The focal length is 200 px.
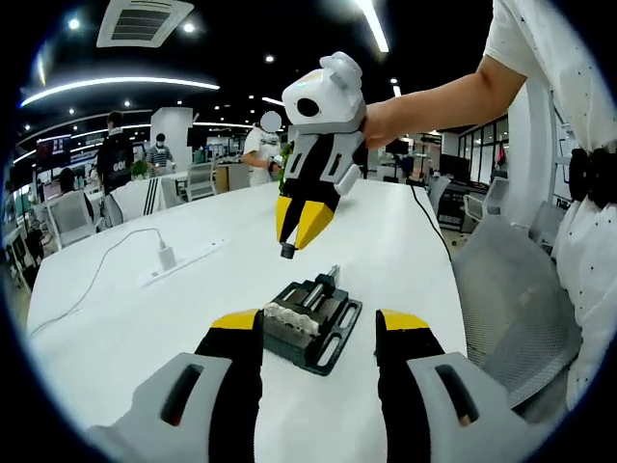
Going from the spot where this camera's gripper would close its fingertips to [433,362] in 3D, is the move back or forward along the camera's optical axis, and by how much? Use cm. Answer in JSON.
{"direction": "back", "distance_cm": 6.4}

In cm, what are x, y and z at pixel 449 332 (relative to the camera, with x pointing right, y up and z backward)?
(21.2, -17.0, -23.8)

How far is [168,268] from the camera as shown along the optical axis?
0.370m

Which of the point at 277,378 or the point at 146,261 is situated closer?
the point at 277,378

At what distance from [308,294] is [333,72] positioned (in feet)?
0.987

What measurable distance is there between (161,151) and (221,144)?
2766mm

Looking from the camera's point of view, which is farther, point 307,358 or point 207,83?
point 207,83

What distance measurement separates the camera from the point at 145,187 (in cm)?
79.7

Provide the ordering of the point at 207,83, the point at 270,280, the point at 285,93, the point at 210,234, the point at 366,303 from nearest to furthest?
the point at 285,93 → the point at 366,303 → the point at 270,280 → the point at 210,234 → the point at 207,83

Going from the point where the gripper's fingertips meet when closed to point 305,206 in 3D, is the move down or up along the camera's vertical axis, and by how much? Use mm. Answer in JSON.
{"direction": "up", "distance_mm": 76}

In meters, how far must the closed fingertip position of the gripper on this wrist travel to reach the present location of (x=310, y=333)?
0.130

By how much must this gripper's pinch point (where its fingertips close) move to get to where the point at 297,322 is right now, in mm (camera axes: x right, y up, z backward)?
(-25, -58, -107)

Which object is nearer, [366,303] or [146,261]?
[366,303]

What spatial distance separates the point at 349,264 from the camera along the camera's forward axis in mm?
452

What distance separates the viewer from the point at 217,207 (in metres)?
0.889

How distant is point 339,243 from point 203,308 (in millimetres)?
383

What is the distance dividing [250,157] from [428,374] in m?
1.727

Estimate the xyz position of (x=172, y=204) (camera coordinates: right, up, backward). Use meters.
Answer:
(-0.848, 0.123, -0.984)

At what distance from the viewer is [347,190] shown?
0.197 metres

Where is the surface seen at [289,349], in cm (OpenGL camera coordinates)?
(-3.0, -14.3, -20.1)

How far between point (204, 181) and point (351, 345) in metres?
3.447

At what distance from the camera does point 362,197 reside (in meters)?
1.164

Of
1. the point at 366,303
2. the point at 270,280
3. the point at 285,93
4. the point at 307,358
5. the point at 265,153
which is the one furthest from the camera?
the point at 265,153

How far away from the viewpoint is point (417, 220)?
2.555ft

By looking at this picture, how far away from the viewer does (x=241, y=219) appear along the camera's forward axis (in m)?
0.733

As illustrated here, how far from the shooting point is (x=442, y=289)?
34.5cm

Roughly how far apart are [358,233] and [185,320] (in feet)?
1.716
